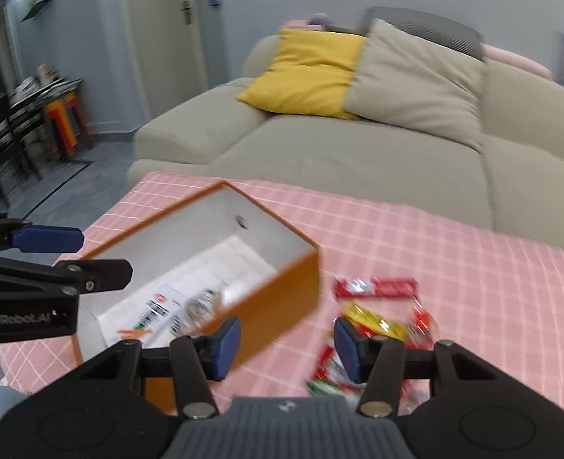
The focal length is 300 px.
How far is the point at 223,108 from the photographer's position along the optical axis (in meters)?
0.938

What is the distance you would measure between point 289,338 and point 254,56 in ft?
4.015

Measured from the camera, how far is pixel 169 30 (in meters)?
2.086

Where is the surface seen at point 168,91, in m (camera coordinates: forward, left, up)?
(2.323, 0.995, 1.219)

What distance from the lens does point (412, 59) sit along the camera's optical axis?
791mm

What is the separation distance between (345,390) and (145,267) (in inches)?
13.24

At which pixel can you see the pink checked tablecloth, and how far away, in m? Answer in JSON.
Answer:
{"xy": [474, 286], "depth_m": 0.396}

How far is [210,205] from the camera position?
0.463m

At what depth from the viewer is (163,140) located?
817 mm

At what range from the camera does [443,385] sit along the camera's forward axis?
0.059 metres

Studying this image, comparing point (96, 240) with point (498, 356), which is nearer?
point (498, 356)

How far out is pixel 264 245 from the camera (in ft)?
1.485

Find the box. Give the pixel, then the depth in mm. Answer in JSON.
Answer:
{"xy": [229, 262], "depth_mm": 479}

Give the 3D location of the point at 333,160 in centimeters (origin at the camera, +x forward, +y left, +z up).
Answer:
(69.9, -12.1, 16.4)

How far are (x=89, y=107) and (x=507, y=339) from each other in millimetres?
2928

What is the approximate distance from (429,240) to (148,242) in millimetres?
461

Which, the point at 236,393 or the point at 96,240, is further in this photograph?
the point at 96,240

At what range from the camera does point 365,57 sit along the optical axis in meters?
0.842

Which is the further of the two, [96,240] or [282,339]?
[96,240]
